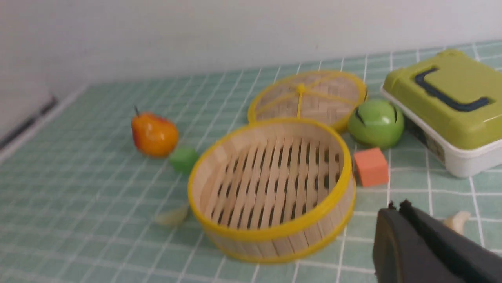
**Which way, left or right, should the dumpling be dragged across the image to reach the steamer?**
left

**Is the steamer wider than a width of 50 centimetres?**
no

